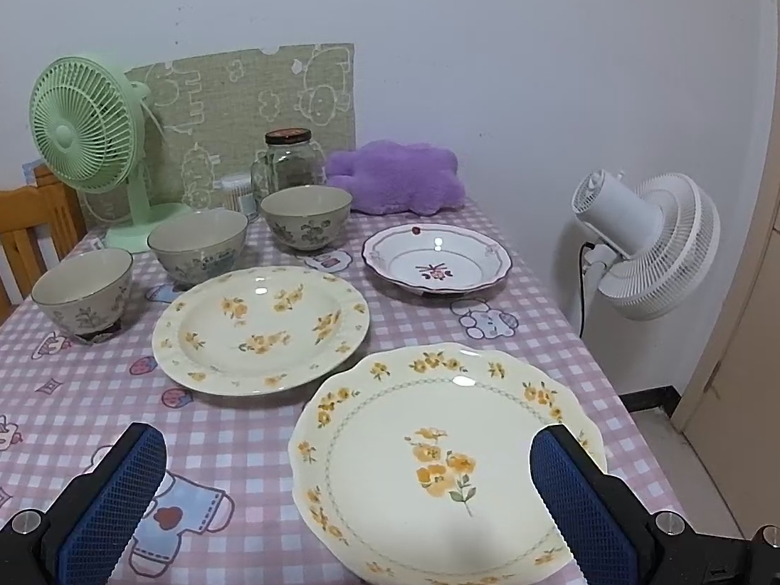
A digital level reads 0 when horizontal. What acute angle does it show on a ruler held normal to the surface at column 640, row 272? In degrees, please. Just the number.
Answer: 28
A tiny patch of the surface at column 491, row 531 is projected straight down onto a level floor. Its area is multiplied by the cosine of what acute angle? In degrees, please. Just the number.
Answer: 7
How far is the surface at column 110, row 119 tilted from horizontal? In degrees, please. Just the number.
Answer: 86
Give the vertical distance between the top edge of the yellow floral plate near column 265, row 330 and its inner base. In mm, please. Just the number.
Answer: 28
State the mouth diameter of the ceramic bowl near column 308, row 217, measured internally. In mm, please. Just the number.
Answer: 113
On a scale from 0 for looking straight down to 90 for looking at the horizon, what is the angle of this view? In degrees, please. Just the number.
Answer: 59
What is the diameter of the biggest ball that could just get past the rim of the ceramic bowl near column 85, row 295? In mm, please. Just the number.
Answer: 115
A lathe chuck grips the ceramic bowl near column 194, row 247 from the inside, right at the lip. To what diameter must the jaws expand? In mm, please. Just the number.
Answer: 116
